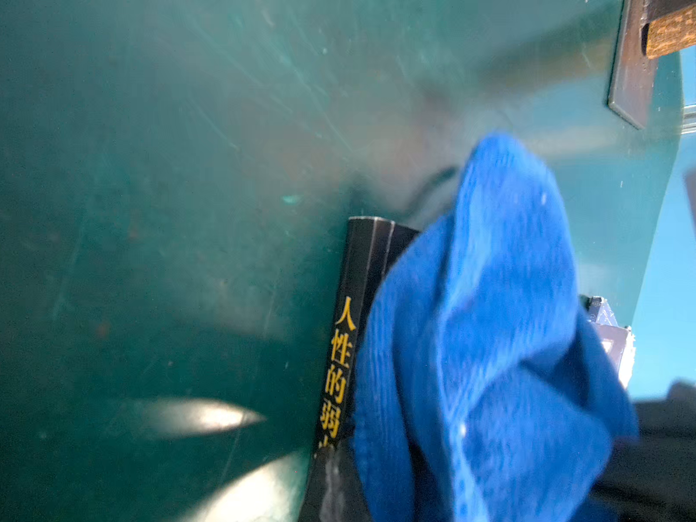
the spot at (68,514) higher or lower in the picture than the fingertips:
lower
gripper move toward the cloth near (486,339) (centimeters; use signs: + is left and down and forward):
[-4, -4, +0]
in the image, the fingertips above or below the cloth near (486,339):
below
